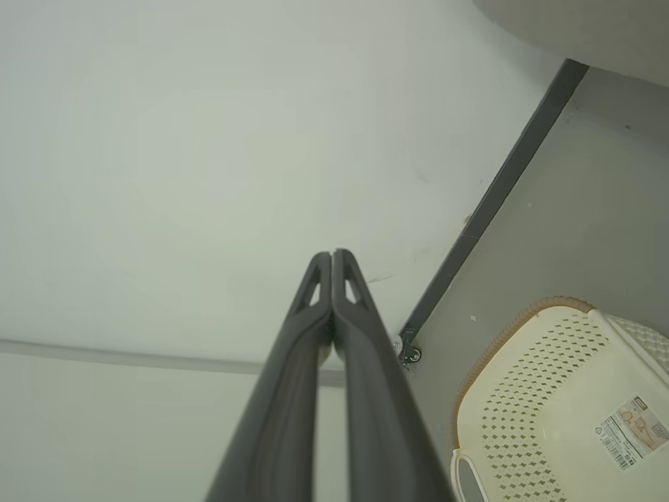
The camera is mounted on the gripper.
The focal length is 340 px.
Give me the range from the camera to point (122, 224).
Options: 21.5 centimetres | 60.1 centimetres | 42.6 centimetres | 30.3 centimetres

60.1 centimetres

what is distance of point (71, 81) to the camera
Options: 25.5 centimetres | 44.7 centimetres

44.7 centimetres

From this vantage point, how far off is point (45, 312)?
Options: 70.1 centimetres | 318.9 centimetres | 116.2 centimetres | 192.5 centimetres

70.1 centimetres

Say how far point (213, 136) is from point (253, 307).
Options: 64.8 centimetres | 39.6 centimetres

39.6 centimetres

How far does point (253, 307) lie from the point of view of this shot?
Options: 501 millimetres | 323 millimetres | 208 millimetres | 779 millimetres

779 millimetres

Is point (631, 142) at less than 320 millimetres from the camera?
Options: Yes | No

No

